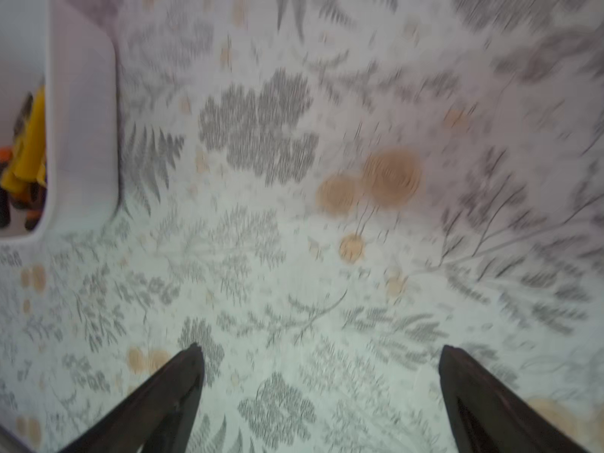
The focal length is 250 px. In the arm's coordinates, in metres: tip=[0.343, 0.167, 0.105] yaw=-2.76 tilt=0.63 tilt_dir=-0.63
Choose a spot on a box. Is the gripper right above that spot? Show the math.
Box: at (78, 117)
Spot straight below the gripper: (367, 304)
Gap right in the image ≈ -0.271 m
Gap up in the image ≈ 0.154 m
Image right, in the arm's axes = (cos(yaw), sin(yaw)) = (cos(-2.76), sin(-2.76)) = (-0.928, -0.372)
Image up, in the arm's axes = (-sin(yaw), cos(yaw)) = (0.372, -0.928)
Move = gap right × image right + gap up × image up = -0.271 × (-0.928, -0.372) + 0.154 × (0.372, -0.928) = (0.309, -0.042) m
Goal = tip + move = (0.343, 0.167) + (0.309, -0.042) = (0.652, 0.125) m
Distance to move = √(0.309² + (-0.042)²) = 0.312 m
Lined up (within 0.02 m)? 0.312 ≥ 0.02, so no
